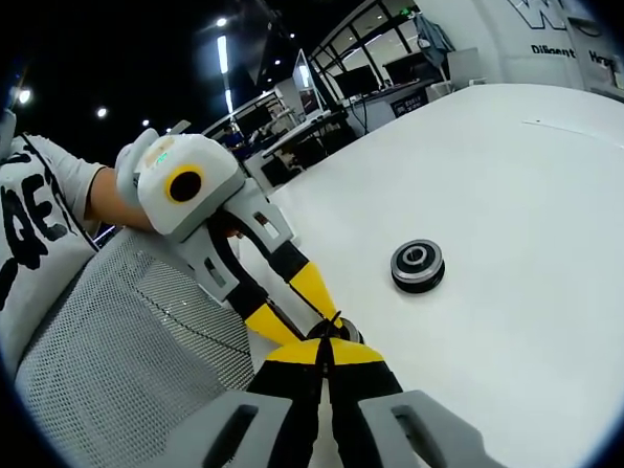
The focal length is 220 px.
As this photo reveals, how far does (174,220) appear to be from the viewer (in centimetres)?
13.3

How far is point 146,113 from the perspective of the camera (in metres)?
2.559

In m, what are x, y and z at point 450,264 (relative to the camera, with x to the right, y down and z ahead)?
(0.108, 0.024, 0.148)

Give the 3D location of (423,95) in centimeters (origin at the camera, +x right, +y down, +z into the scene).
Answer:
(108.1, -136.2, 166.0)

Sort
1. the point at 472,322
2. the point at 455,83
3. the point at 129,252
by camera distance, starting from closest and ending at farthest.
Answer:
the point at 472,322, the point at 129,252, the point at 455,83

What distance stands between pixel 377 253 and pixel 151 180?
19.5cm

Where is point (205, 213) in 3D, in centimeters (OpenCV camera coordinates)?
(-8.0, -1.6, 15.2)

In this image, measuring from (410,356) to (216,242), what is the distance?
0.524 feet

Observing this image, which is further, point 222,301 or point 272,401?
point 222,301

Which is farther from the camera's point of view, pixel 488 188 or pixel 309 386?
pixel 488 188

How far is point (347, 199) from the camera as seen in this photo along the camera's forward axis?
1.096 ft

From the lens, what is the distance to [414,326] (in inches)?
5.05

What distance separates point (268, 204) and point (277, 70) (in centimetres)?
502.0

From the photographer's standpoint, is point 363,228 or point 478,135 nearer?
point 363,228

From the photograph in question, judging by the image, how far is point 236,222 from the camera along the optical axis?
165 millimetres

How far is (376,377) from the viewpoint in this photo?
0.215 feet

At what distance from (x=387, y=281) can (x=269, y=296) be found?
13.3 centimetres

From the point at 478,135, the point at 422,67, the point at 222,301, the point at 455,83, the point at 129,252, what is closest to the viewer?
the point at 222,301

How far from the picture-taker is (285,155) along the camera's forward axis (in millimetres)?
3550

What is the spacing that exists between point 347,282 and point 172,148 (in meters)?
0.176

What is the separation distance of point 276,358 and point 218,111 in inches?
207.96

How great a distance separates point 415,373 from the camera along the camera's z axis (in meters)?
0.102

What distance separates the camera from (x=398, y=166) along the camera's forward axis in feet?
1.101
